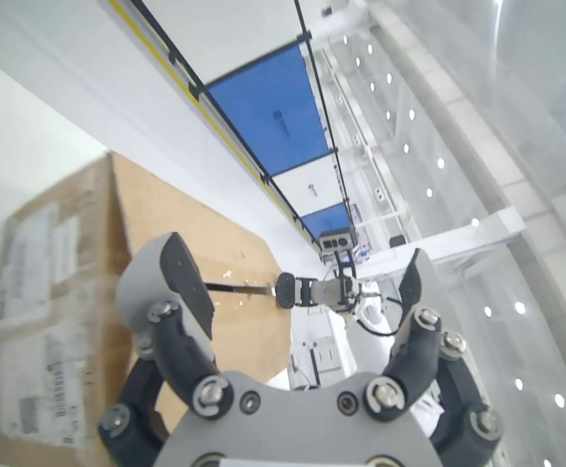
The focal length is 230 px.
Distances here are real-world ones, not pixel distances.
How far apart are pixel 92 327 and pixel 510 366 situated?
762.4 cm

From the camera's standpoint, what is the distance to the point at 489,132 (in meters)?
4.293

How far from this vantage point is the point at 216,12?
176.3 centimetres

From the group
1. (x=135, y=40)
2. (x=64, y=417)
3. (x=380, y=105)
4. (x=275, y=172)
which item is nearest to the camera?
(x=64, y=417)

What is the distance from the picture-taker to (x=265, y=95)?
2424mm

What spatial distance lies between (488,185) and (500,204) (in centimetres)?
46.0

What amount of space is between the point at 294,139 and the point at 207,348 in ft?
10.389

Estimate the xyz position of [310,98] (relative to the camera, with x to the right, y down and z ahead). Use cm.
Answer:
(30.0, -146.3, 249.6)

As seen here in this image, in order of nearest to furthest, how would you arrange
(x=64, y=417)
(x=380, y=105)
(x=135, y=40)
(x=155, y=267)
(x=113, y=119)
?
(x=155, y=267)
(x=64, y=417)
(x=113, y=119)
(x=135, y=40)
(x=380, y=105)

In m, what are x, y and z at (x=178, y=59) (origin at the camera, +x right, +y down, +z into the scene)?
(-0.922, -1.517, 2.041)

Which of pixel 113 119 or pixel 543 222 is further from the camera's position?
pixel 543 222

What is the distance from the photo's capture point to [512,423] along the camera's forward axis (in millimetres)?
4302

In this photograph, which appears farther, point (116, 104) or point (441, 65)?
point (441, 65)

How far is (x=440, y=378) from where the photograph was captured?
0.240 feet

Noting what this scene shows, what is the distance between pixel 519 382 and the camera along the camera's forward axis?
4439 millimetres

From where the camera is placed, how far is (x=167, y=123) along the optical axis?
1733 mm

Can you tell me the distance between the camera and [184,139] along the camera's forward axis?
1885 mm

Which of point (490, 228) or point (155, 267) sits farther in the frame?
point (490, 228)

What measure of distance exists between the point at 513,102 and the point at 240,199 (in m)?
5.075

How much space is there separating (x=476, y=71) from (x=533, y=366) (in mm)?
6442

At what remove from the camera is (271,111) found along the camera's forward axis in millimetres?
2588

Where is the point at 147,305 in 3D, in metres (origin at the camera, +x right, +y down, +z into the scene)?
(-0.049, 0.026, 0.084)

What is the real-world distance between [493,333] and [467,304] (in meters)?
0.856
